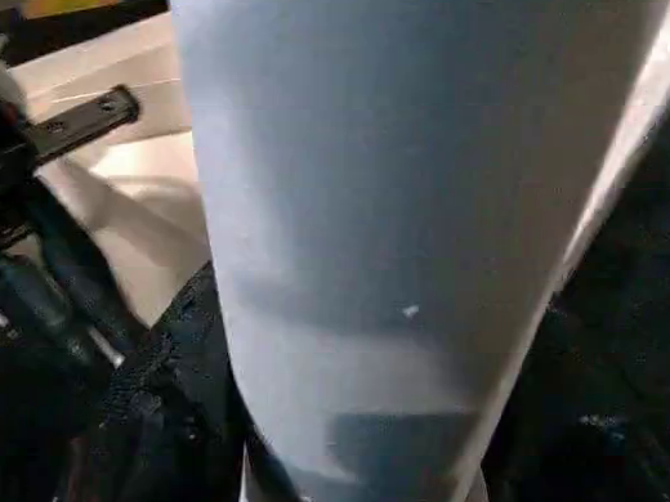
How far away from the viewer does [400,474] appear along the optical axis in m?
0.071

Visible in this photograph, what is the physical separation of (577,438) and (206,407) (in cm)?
4.7

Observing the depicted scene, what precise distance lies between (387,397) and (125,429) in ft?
0.104

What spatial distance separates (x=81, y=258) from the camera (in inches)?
8.07

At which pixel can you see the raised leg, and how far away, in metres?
[419,176], 0.047 metres

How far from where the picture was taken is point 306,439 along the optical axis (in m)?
0.069

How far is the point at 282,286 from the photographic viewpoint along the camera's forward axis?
56 mm

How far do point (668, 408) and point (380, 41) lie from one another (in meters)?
0.199

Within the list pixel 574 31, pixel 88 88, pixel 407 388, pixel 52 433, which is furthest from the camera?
pixel 88 88

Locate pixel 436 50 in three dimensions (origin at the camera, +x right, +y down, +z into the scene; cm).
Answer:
(0.8, -1.6, 4.1)

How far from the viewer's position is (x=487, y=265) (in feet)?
0.178

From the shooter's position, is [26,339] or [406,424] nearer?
[406,424]

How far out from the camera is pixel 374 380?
61 mm

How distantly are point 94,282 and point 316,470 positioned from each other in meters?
0.164

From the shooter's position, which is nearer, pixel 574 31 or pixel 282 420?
pixel 574 31

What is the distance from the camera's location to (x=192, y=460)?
63 mm

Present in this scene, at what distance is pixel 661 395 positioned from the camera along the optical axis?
0.190m

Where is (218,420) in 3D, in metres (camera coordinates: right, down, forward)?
(-0.015, 0.022, 0.067)
